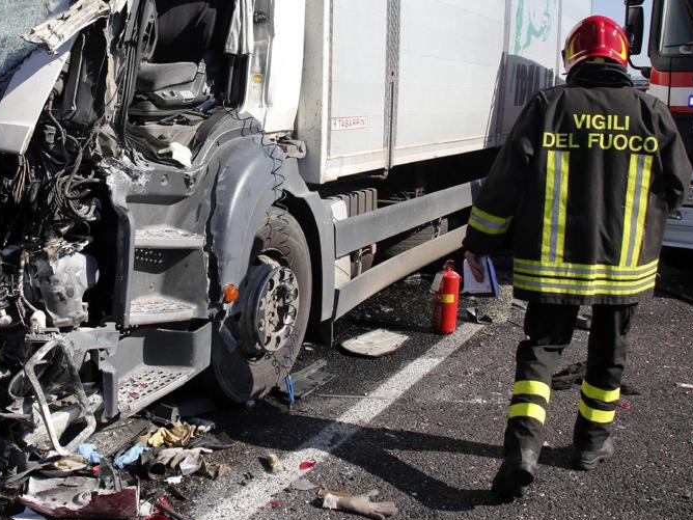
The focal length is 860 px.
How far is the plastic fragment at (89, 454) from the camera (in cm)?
357.6
